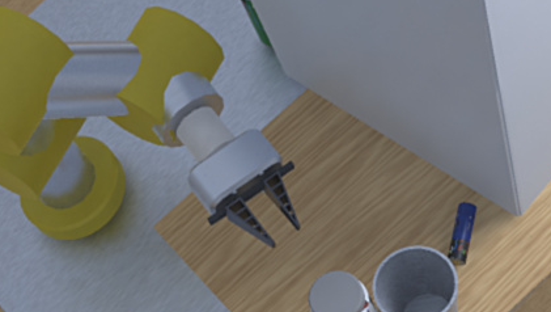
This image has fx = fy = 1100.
1. quick q: the battery located at <462, 234> under 2.4 m from the cam? Reply YES or NO.
YES
2. Let me check the distance from the cup located at <418, 292> to the battery located at <462, 234>. Tell me briefly.
Looks like 0.08 m.
3. Estimate depth: the cup located at <418, 292>. Answer in a sentence.
The cup located at <418, 292> sits about 1.23 m away.
4. How far away does the surface at <147, 157> sit from the point where this was shot? Answer in a sentence.
Its depth is about 1.43 m.
5. Give the depth of the surface at <347, 112> relative to the camera. Tell me briefly.
Looks like 1.38 m.
6. 3.2 m — is the surface at <395, 119> closer than that to the camera? Reply YES or NO.
YES
